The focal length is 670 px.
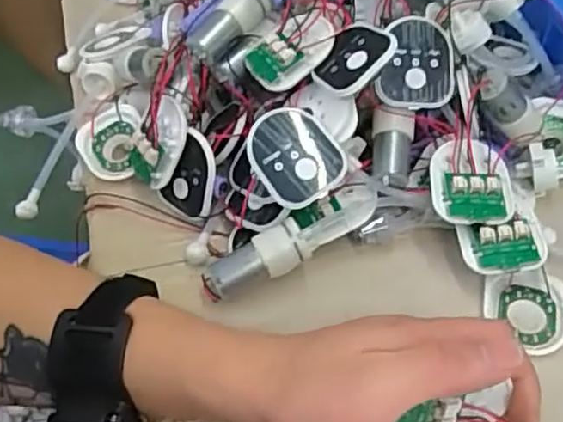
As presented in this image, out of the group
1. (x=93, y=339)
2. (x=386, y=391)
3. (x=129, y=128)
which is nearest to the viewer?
(x=386, y=391)

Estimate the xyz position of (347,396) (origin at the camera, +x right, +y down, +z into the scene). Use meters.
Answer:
(0.026, 0.073, 0.270)

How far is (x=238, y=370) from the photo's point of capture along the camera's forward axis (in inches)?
11.64

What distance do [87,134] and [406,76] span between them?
231 mm

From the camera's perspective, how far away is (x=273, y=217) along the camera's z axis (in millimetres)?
411

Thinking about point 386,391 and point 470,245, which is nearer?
point 386,391

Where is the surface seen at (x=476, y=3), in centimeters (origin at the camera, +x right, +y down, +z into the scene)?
(13.6, -14.4, 45.3)

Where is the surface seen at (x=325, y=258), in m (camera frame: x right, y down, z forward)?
(0.028, 0.030, 0.431)

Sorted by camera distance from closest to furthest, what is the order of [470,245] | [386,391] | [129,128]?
[386,391]
[470,245]
[129,128]

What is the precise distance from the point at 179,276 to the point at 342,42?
0.584 feet

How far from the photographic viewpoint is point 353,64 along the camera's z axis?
0.396 m

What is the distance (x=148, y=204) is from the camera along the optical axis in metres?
0.451

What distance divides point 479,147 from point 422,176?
0.042m

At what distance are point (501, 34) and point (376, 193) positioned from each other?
0.214 metres

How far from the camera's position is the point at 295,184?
0.393m

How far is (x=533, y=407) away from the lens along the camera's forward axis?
30.7cm

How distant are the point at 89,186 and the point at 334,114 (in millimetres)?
180

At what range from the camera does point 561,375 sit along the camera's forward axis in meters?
0.373

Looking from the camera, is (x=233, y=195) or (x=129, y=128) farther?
(x=129, y=128)

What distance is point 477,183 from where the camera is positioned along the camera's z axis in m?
0.403

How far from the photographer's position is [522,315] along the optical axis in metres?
0.393

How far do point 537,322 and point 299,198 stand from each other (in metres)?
0.154

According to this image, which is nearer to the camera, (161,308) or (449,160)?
(161,308)
